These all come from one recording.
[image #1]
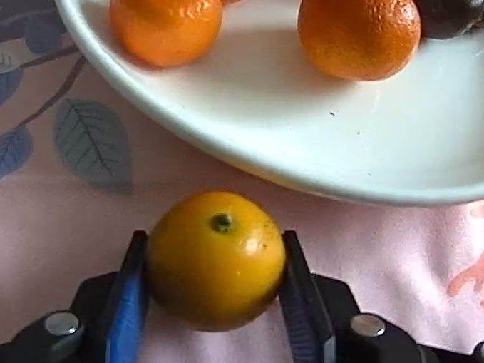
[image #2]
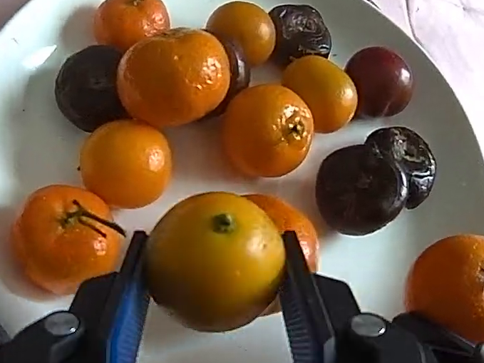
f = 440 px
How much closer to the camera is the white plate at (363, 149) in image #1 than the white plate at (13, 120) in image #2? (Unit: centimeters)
3.0 centimeters
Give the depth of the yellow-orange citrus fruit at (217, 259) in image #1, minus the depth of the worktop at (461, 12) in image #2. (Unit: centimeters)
-23.6 centimeters
